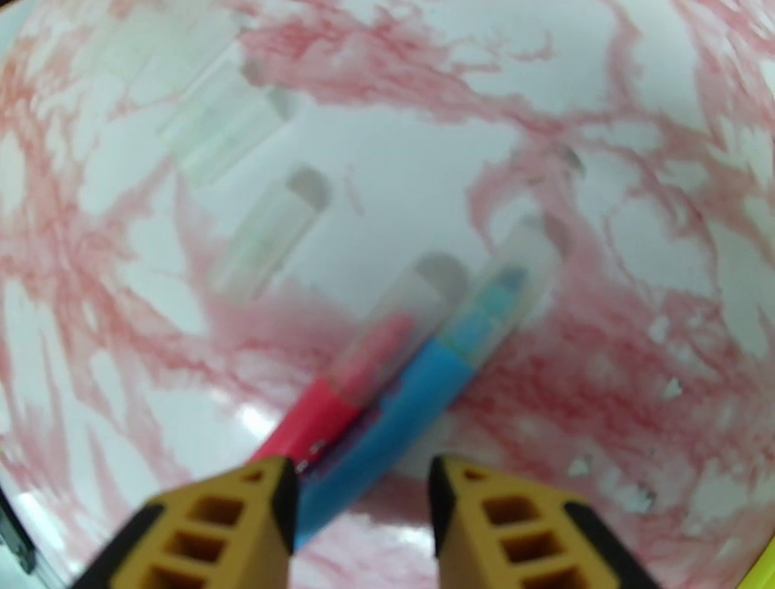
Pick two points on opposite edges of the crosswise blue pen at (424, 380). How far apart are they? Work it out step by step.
Physical size ≈ 1.4 cm
Endpoints: (406, 366), (450, 402)
Size in the image = √((450 - 406)² + (402 - 366)²) = 57 px
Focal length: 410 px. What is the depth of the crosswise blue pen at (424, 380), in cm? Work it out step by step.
Distance from the camera = focal length × physical size / size in the image = 410 × 1.4 / 57 = 10.1 cm
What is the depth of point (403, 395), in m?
0.095
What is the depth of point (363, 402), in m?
0.100
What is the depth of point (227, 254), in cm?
12.2
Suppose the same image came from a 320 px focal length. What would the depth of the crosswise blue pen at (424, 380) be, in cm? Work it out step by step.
Distance from the camera = focal length × physical size / size in the image = 320 × 1.4 / 57 = 7.9 cm
